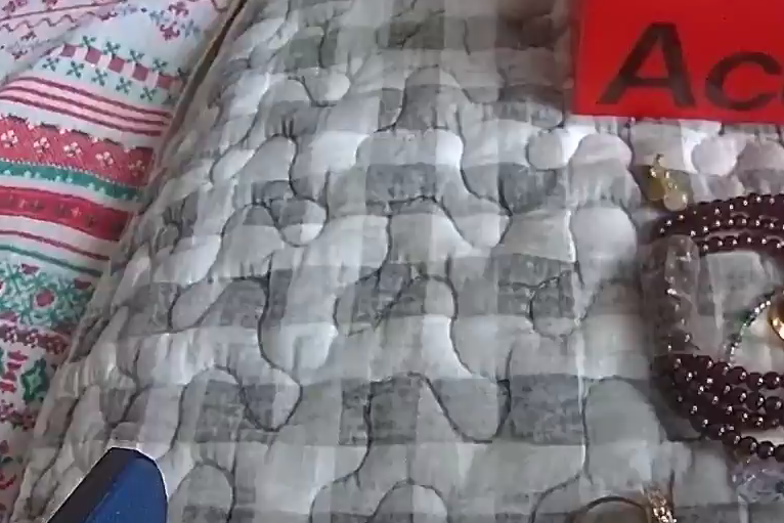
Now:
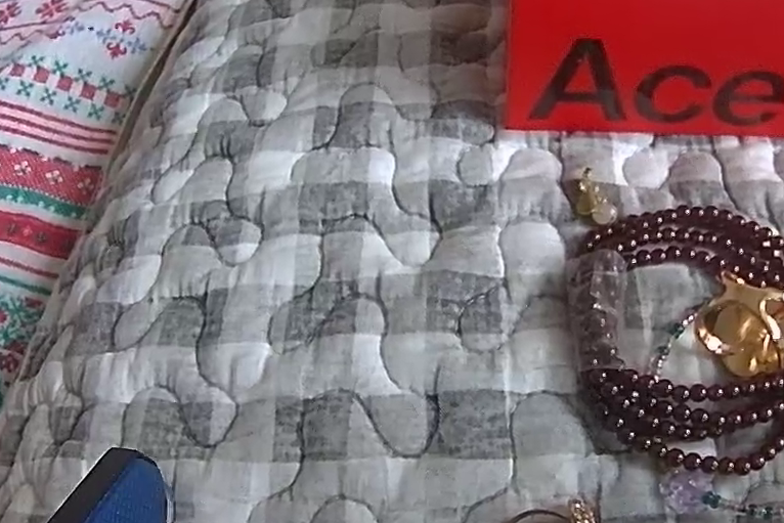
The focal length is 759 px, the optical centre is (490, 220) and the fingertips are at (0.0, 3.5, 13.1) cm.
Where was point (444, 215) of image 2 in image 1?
[514, 198]
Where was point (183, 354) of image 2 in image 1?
[245, 336]
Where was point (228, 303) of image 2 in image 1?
[293, 284]
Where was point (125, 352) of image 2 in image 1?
[183, 333]
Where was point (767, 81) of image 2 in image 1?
out of view
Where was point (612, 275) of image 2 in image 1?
[685, 261]
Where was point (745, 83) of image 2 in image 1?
out of view
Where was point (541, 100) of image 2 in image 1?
[612, 85]
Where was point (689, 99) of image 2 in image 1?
[759, 87]
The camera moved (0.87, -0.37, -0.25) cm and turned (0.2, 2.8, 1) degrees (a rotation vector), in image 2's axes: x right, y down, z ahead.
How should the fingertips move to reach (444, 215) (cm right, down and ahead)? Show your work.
Same point in image 1: (514, 198)
Lens distortion: small
Corrected for the turn = (514, 198) rotated by (-0.2, -2.8, -1) degrees = (477, 201)
Shift in x = 477 - 444 = 33 px
Pixels from centre = 477 - 490 = -13 px
Depth = (focal length · move right - pixels from centre · move ahead) / shift = (759 · 0.87 - (-13) · (-0.25)) / 33 = (660.33 - 3.25) / 33 = 657.08 / 33 = 19.9 cm
Right of the camera = (x - centre x) · depth / focal length = (444 - 490) · 19.9 / 759 = -1.2 cm
Down from the camera = (y - centre y) · depth / focal length = (215 - 220) · 19.9 / 759 = -0.1 cm
Offset = (right, down, depth) - fingertips = (-1.2, -0.1, 19.9) - (0.0, 3.5, 13.1) = (-1.2, -3.6, 6.8) cm
Would the fingertips close on that exact spot? no
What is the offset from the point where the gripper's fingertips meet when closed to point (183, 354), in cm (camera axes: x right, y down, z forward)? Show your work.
Same point in image 1: (245, 336)
Lens distortion: too large to triangulate
Estimated depth ≈ 17.5 cm
Right of the camera ≈ -7.6 cm
Down from the camera ≈ 3.3 cm
Offset = (right, down, depth) - fingertips = (-7.6, 3.3, 17.5) - (0.0, 3.5, 13.1) = (-7.6, -0.2, 4.4) cm
Would the fingertips close on that exact spot? no
